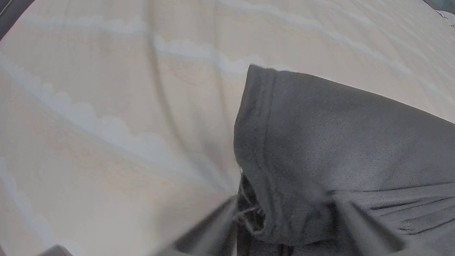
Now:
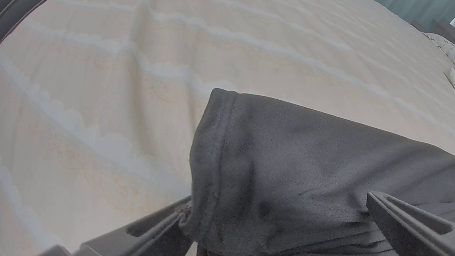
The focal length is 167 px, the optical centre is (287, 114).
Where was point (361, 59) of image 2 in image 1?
[384, 35]
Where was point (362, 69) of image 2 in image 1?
[386, 45]
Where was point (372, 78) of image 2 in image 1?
[396, 55]
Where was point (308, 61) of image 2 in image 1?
[334, 35]
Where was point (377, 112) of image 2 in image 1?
[404, 91]
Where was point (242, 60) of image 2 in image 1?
[266, 33]
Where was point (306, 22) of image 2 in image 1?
out of view
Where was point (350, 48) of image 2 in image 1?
[372, 23]
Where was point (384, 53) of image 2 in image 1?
[404, 30]
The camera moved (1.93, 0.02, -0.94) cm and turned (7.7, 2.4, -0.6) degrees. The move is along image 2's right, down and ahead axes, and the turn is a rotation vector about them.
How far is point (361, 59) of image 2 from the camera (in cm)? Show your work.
Same point in image 1: (384, 35)
Lens distortion: too large to triangulate
Estimated depth ≈ 23.8 cm
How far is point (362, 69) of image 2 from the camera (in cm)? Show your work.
Same point in image 1: (386, 45)
Lens distortion: too large to triangulate
Estimated depth ≈ 22.0 cm
